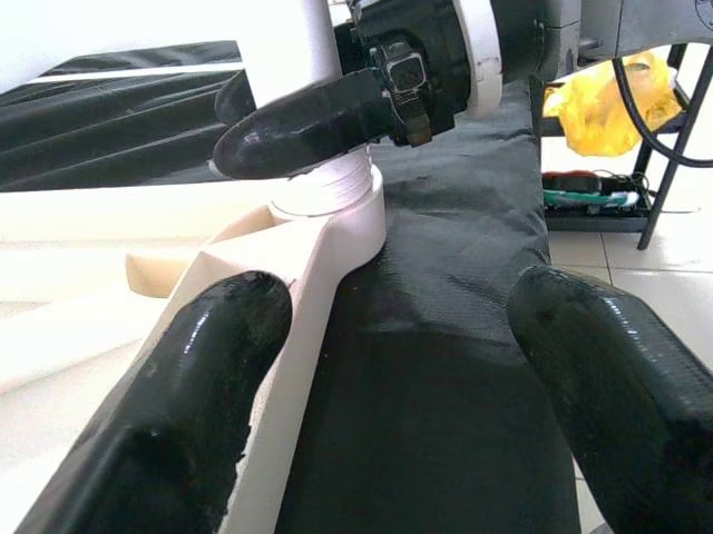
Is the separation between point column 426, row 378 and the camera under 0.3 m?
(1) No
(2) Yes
(2) Yes

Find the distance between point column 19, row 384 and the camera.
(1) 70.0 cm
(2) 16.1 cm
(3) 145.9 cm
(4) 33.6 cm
(2) 16.1 cm

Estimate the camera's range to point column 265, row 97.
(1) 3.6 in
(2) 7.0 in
(2) 7.0 in

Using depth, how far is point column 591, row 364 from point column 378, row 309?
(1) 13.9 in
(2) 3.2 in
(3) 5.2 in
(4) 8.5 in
(3) 5.2 in

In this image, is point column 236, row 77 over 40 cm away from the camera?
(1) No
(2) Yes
(1) No

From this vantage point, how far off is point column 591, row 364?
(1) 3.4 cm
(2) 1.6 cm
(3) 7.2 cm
(3) 7.2 cm

